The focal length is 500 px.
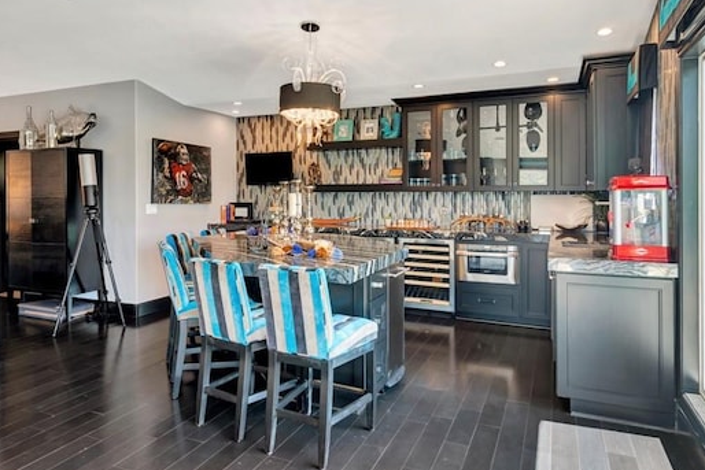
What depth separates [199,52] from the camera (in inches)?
191

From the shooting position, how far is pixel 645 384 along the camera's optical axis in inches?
118

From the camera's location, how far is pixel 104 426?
285 centimetres

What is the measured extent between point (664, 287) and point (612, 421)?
0.85 m

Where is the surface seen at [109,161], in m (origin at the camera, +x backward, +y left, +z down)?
(-5.81, 2.88, -0.87)

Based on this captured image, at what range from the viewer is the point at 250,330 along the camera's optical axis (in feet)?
9.11

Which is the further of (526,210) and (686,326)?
(526,210)

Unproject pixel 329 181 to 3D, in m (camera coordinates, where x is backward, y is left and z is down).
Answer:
(-7.10, 0.33, -0.75)

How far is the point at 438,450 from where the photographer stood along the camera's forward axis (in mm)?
2685

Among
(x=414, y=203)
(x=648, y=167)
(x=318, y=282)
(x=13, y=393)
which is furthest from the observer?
(x=414, y=203)

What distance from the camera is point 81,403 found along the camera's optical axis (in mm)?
3181

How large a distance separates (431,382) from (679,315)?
1603mm

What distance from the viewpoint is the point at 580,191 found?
564cm

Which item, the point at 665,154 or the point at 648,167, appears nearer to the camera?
the point at 665,154

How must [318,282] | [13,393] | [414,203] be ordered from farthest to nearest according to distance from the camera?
[414,203] > [13,393] > [318,282]

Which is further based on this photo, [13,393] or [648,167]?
[648,167]

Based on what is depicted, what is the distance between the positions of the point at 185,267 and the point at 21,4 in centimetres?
254

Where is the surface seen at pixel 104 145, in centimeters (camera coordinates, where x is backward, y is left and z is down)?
(-581, 293, -105)

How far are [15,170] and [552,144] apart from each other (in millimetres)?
6171

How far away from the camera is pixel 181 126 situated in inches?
254

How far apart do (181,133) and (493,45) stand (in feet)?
12.9

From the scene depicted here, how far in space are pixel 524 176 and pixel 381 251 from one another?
3.09m

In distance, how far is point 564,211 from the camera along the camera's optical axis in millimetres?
5998
